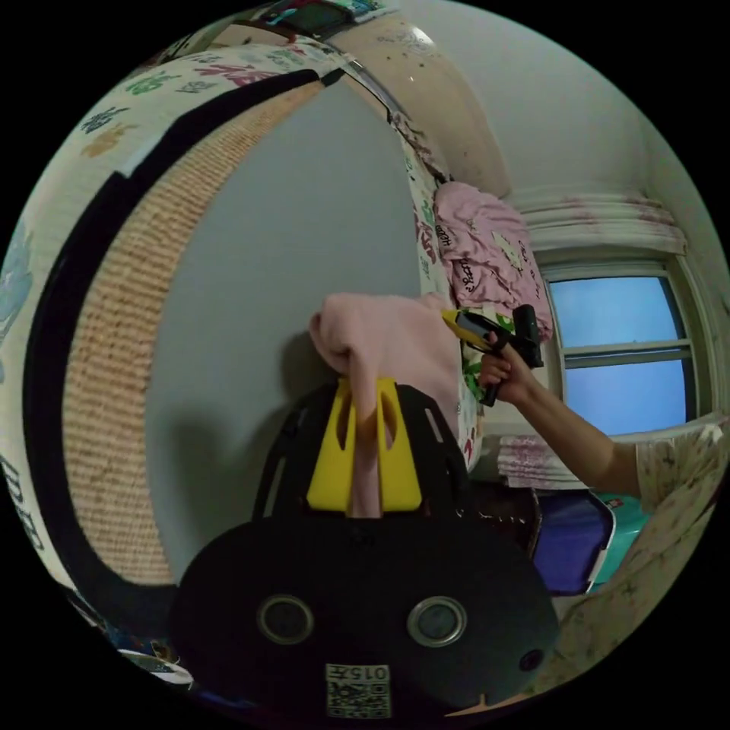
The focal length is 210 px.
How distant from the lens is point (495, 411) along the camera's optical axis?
153.6cm

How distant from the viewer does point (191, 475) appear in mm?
145

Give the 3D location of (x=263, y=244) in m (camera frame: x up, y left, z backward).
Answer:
(0.159, 0.129, -0.219)

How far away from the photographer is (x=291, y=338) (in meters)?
0.251

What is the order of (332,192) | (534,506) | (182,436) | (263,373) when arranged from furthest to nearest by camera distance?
(534,506), (332,192), (263,373), (182,436)

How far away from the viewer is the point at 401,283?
0.500 meters

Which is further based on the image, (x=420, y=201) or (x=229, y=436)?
(x=420, y=201)

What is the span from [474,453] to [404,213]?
1.344 m

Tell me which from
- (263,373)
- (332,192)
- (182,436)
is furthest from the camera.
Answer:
(332,192)

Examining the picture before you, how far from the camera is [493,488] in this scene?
119.0cm

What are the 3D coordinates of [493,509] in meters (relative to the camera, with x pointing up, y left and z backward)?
(-0.732, -0.681, -0.889)

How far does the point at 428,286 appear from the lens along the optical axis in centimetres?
68.1

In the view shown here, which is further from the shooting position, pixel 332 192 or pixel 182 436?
pixel 332 192

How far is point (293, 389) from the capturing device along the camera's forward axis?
0.809ft

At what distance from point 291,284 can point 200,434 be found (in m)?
0.203

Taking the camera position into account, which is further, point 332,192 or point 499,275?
point 499,275

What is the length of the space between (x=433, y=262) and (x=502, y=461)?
4.425 feet

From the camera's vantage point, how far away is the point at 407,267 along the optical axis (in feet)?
1.764

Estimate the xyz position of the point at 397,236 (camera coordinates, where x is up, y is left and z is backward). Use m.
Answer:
(0.369, -0.082, -0.511)

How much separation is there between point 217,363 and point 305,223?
0.241 m

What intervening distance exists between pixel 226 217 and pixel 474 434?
1449mm

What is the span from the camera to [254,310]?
0.213 meters

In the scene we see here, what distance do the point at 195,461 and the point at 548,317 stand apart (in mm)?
1643
